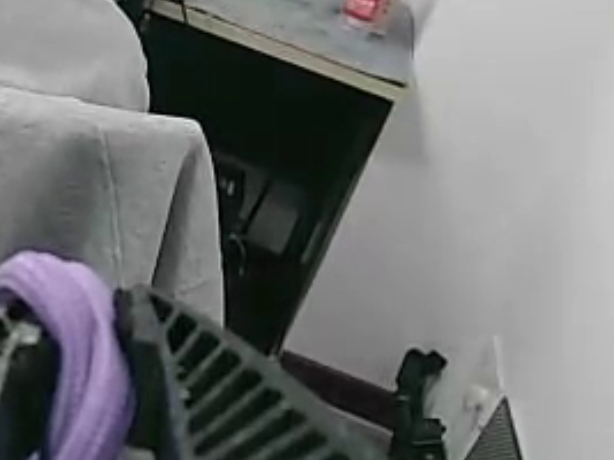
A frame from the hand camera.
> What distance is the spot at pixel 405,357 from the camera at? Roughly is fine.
2.5 metres.
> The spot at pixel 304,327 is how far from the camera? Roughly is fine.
2.5 metres.
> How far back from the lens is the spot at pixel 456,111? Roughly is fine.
2.3 metres.
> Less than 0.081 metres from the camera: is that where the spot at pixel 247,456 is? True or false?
False.
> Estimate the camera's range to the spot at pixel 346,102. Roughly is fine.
2.1 metres.
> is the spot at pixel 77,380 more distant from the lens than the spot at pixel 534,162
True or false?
False.
